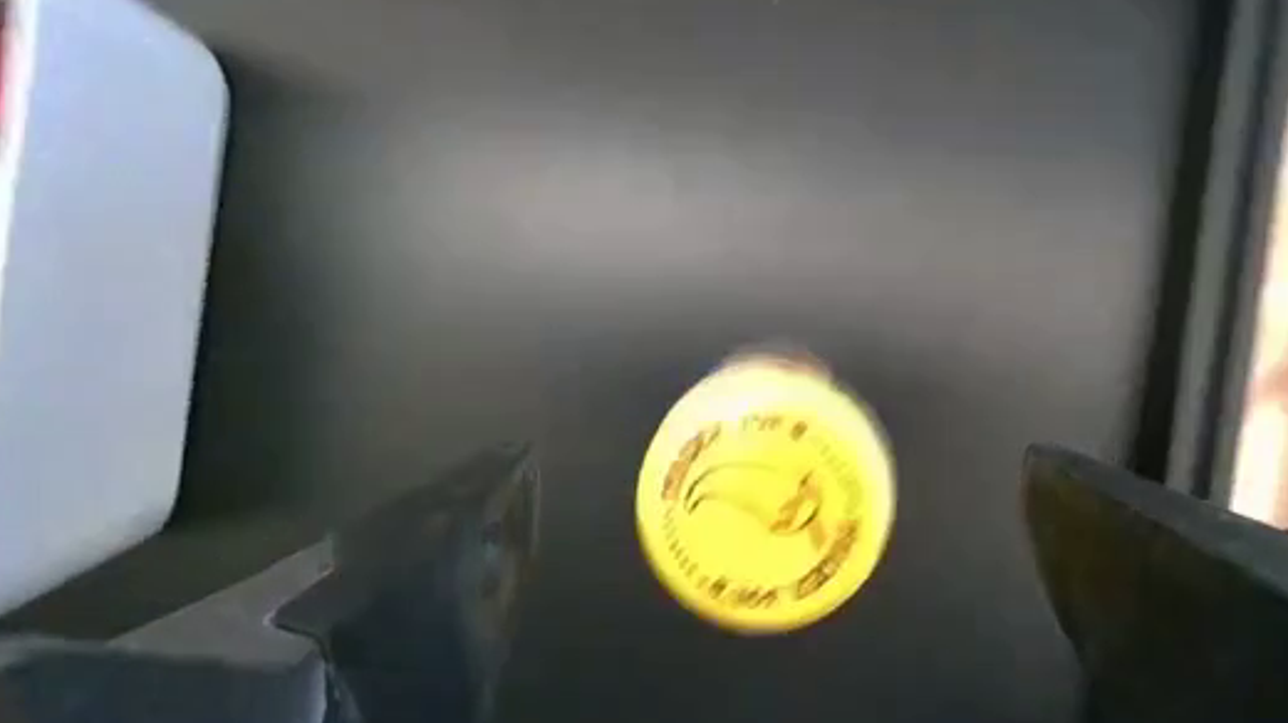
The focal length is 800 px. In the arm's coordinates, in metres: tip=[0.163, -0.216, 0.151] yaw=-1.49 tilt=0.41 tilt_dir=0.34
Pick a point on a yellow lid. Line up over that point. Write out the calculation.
Yellow lid: pixel (769, 496)
Spot straight below the gripper: (787, 443)
Error right in the image ≈ -0.004 m
Error up in the image ≈ -0.010 m
Image right, in the arm's axes = (cos(yaw), sin(yaw)) = (cos(-1.49), sin(-1.49)) = (0.081, -0.997)
Image up, in the arm's axes = (-sin(yaw), cos(yaw)) = (0.997, 0.081)
Move = error right × image right + error up × image up = -0.004 × (0.081, -0.997) + (-0.010) × (0.997, 0.081) = (-0.010, 0.003) m
Target = tip + move = (0.163, -0.216) + (-0.010, 0.003) = (0.153, -0.213) m
Length of the move = √((-0.010)² + 0.003²) = 0.010 m
Already lined up (within 0.02 m)? 0.010 < 0.02, so yes
